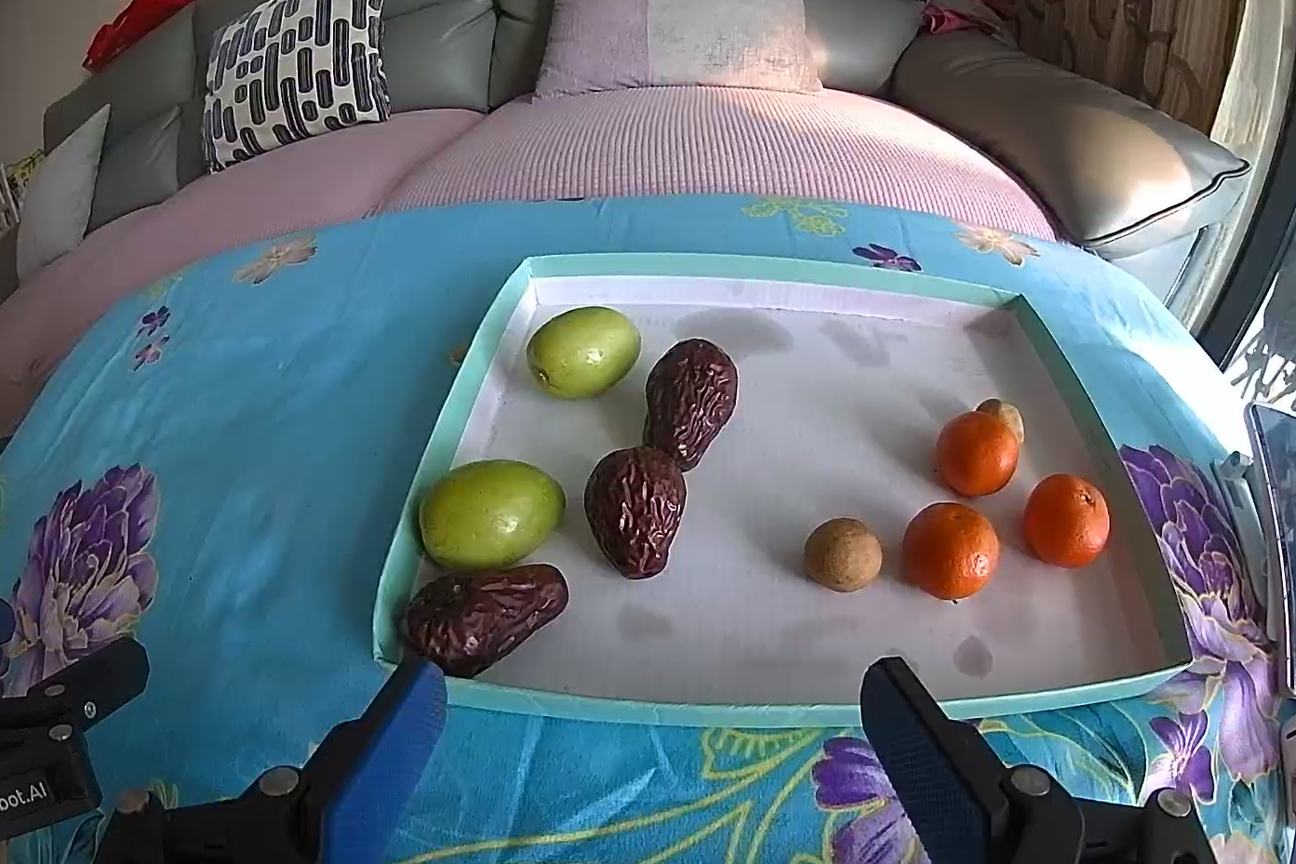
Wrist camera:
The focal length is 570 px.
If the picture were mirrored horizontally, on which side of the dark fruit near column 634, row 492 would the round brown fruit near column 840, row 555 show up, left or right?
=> Left.
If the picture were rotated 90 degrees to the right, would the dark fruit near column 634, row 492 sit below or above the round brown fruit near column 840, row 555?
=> Above.
